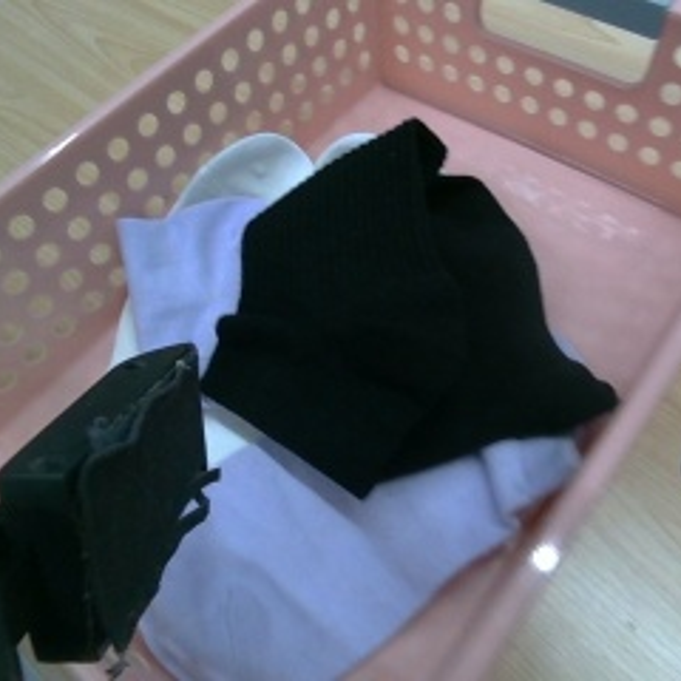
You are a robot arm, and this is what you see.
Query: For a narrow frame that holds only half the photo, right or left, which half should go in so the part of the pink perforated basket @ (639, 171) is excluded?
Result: left
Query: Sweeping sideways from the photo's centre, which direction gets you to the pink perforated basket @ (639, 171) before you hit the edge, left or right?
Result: right
